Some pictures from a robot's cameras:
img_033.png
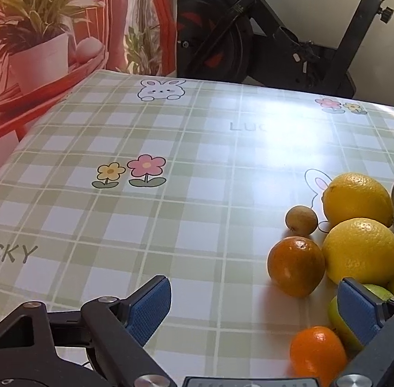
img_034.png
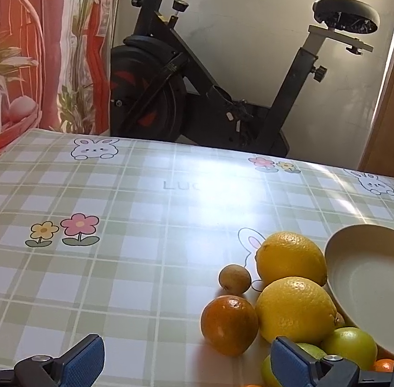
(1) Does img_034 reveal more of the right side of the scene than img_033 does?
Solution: yes
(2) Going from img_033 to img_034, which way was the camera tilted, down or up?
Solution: up
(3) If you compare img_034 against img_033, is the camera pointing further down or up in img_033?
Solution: down
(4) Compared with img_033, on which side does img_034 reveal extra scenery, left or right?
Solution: right
